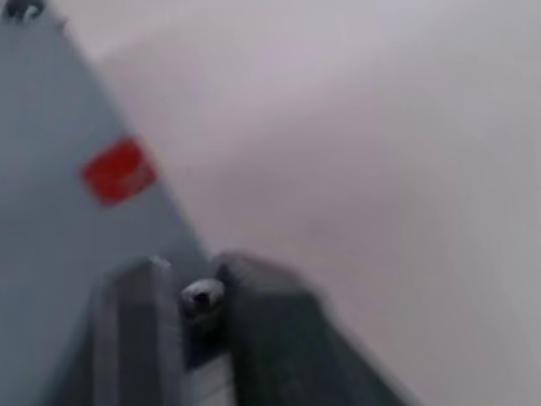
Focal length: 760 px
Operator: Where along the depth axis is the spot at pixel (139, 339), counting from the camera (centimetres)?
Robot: 8.2
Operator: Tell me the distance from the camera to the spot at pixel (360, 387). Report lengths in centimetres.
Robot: 7.4
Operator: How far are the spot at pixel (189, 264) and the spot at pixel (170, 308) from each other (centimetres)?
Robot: 1.6
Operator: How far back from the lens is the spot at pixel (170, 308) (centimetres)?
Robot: 8.9
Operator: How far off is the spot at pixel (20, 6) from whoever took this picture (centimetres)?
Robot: 13.8
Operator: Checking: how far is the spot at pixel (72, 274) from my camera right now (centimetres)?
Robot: 10.0
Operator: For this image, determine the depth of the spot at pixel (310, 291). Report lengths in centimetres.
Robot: 9.3
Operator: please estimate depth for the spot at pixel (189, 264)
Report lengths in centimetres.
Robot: 10.4
